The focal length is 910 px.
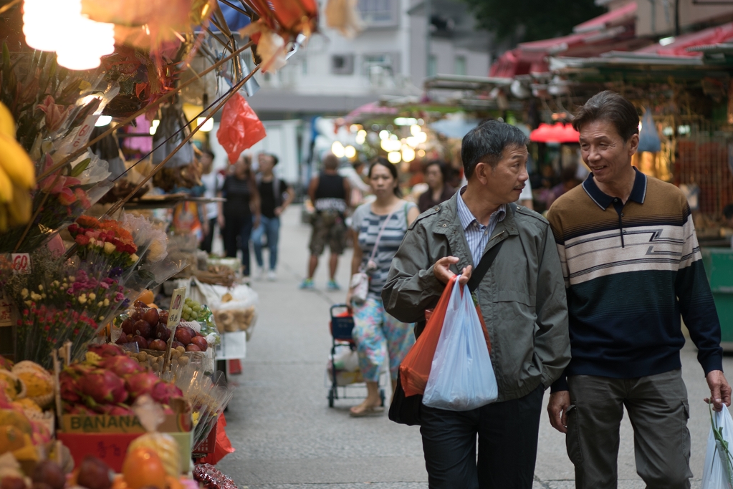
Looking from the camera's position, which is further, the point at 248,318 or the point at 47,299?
the point at 248,318

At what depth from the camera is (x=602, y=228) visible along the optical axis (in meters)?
3.57

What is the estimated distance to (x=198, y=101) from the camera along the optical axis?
7307 mm

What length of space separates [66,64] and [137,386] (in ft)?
3.14

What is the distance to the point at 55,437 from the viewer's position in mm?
2581

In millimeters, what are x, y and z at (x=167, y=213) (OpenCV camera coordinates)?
(-2474, -383, 11363)

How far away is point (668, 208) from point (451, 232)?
2.83ft

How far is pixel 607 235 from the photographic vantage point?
3550 mm

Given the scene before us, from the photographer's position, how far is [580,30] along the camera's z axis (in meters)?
17.4

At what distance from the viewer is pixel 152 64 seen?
12.6ft

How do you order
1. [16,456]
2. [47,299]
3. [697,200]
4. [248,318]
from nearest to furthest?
[16,456], [47,299], [248,318], [697,200]

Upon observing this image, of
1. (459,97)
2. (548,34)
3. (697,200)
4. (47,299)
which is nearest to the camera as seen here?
(47,299)

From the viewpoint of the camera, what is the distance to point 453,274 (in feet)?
11.0

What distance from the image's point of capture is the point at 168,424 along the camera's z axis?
8.31 ft

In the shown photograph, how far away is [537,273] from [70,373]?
1751 mm

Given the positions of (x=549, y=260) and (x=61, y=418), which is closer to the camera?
(x=61, y=418)

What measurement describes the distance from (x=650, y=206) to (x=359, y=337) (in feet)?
12.2

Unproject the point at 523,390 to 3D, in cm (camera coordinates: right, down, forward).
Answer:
(58, 54, 339)

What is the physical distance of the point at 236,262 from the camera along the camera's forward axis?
924 cm

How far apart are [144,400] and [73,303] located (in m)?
0.68

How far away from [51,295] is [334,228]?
37.7 ft

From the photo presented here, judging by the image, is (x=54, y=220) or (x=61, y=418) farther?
(x=54, y=220)

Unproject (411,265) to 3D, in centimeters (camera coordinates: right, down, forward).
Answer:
(18, 8, 357)
